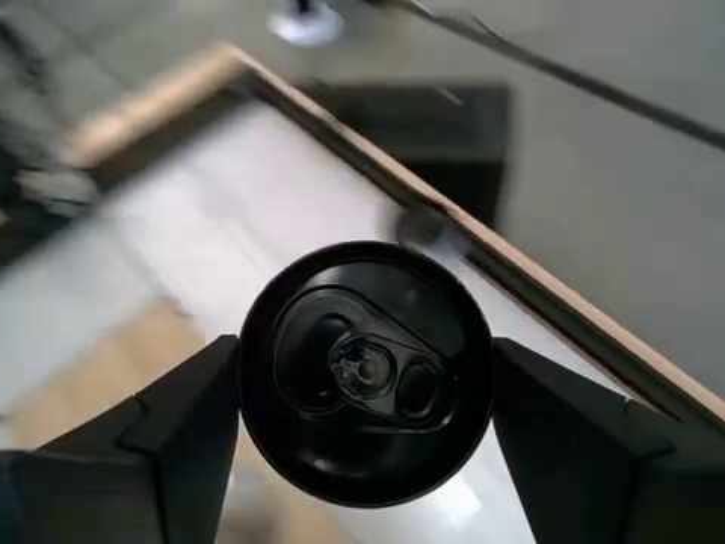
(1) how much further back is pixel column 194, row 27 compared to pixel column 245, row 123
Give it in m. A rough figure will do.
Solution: 1.7 m.
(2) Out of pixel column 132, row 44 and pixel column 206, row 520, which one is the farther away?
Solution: Pixel column 132, row 44.
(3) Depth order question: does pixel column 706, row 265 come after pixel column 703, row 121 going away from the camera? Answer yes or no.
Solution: No.
